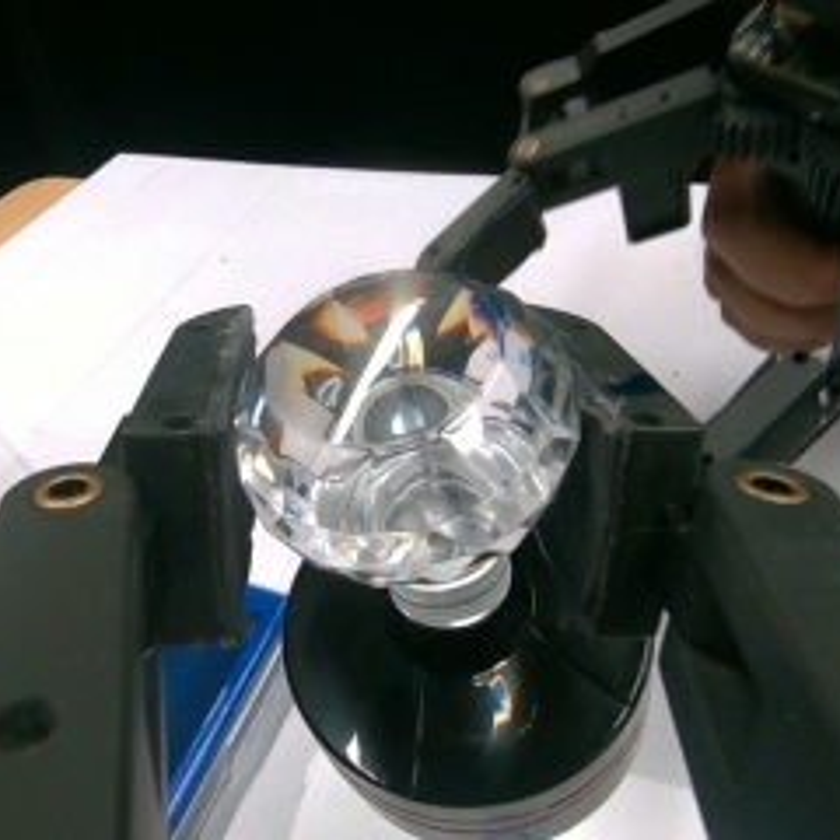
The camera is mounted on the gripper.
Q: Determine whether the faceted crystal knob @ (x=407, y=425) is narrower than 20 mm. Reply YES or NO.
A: NO
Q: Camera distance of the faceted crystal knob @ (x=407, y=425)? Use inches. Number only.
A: 3.5
